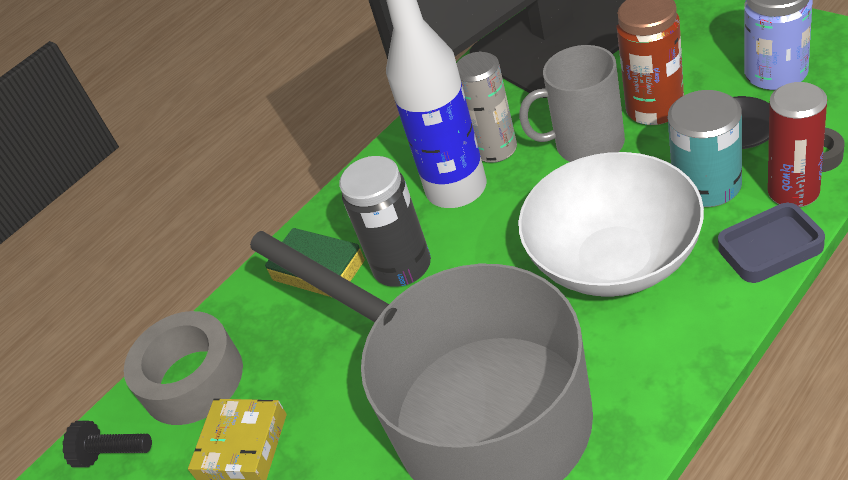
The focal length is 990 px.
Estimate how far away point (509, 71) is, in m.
1.305
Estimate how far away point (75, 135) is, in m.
2.817
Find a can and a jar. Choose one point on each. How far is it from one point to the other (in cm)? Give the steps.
Can: pixel (708, 143), depth: about 100.7 cm
Jar: pixel (385, 220), depth: about 102.4 cm
Offset across the image: about 33.9 cm
Depth offset = 102.4 - 100.7 = 1.7 cm
Total distance = sqrt(offset across the image^2 + depth offset^2) = sqrt(33.9^2 + 1.7^2) = 33.9 cm
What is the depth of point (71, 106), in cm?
277.4
